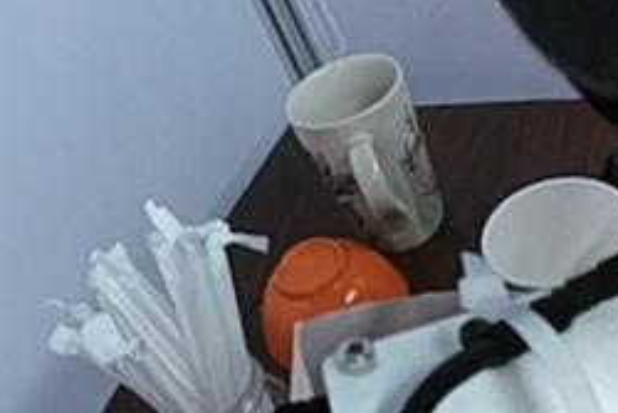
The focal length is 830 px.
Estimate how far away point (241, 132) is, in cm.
82.5
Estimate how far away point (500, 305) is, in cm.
14.2
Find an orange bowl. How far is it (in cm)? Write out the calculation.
Position in the image: (322, 278)
Opposite edges: (266, 323), (377, 255)
Apparent size = √((377 − 266)² + (323 − 255)²) = 130 px
Real size ≈ 9.6 cm
Distance = focal length × real size / apparent size = 830 × 9.6 / 130 = 61.3 cm
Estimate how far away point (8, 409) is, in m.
0.60
